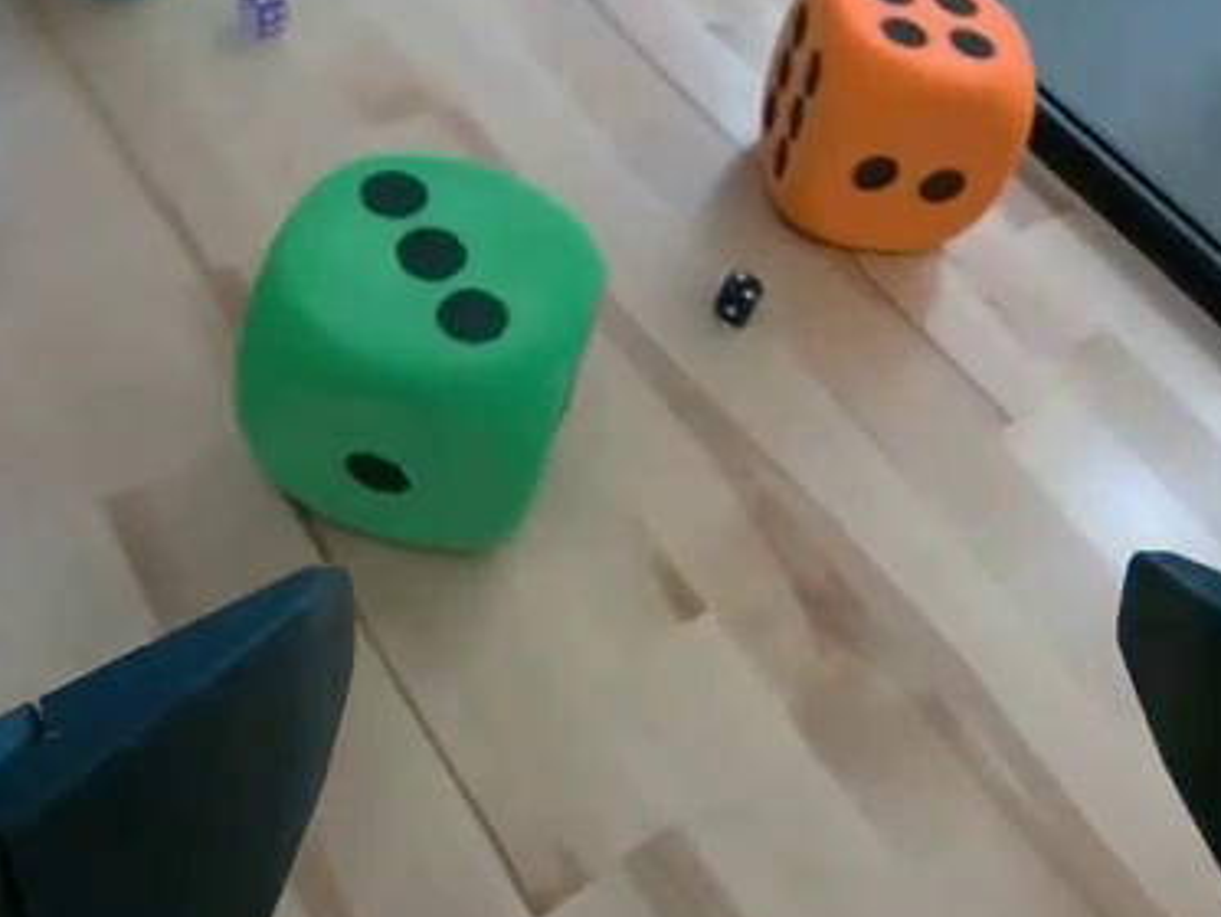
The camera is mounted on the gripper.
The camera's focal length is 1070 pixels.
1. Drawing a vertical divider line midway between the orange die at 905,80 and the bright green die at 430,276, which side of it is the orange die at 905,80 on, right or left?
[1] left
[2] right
[2]
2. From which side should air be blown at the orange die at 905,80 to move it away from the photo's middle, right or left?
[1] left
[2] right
[1]
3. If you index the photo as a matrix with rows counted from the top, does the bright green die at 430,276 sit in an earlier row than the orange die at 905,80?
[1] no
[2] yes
[1]
